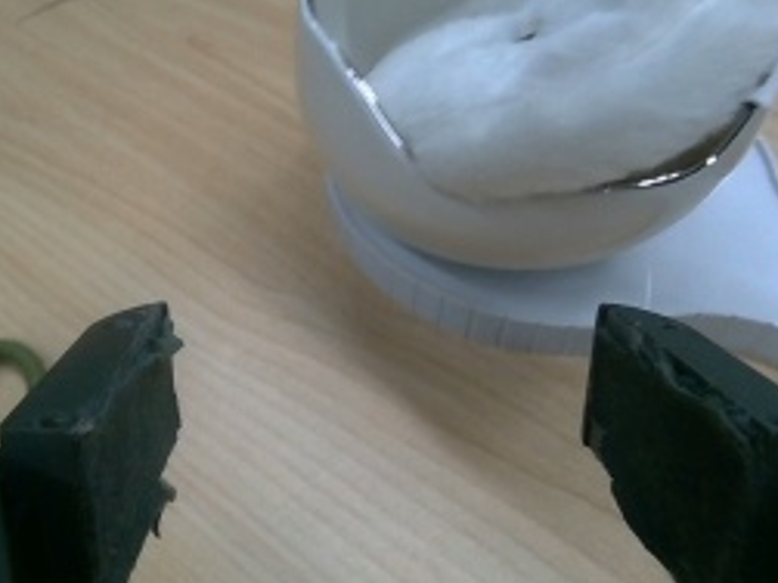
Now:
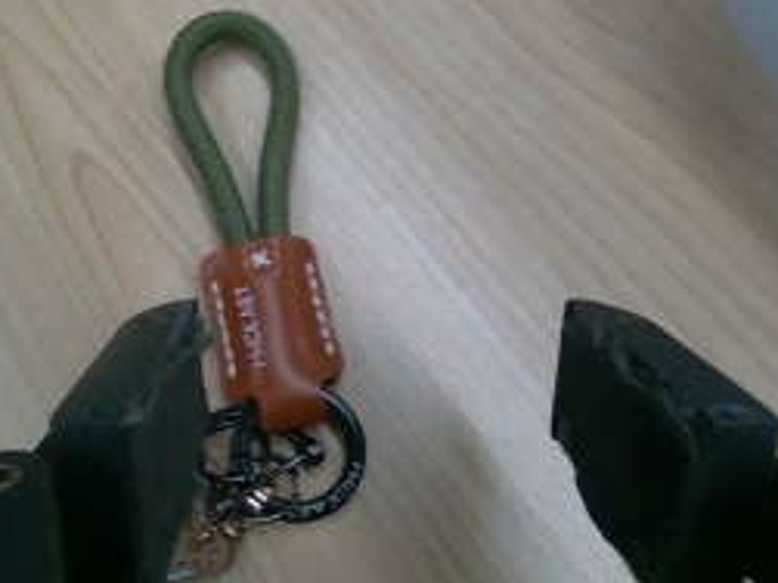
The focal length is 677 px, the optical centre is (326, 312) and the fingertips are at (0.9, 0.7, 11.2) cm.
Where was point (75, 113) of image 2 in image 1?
out of view
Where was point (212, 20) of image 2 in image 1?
out of view
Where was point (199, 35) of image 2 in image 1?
out of view
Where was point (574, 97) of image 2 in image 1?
[255, 340]
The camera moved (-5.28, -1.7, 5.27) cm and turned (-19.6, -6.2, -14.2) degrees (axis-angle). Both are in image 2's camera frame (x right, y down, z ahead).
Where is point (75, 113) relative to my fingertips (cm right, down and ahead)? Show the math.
Same point in image 1: out of view, so can't triangulate
Estimated depth ≈ 16.7 cm
Right of the camera = (x - centre x) * depth / focal length = (75 - 326) * 16.7 / 677 = -6.2 cm
Down from the camera = (y - centre y) * depth / focal length = (113 - 312) * 16.7 / 677 = -4.9 cm
From the fingertips = (right, down, depth) - fingertips = (-6.2, -4.9, 16.7) - (0.9, 0.7, 11.2) = (-7.1, -5.6, 5.5) cm
Between the fingers? no
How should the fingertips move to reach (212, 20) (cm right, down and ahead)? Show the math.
Same point in image 1: out of view, so can't triangulate
Estimated depth ≈ 16.6 cm
Right of the camera = (x - centre x) * depth / focal length = (212 - 326) * 16.6 / 677 = -2.8 cm
Down from the camera = (y - centre y) * depth / focal length = (20 - 312) * 16.6 / 677 = -7.2 cm
From the fingertips = (right, down, depth) - fingertips = (-2.8, -7.2, 16.6) - (0.9, 0.7, 11.2) = (-3.7, -7.9, 5.4) cm
Between the fingers? no
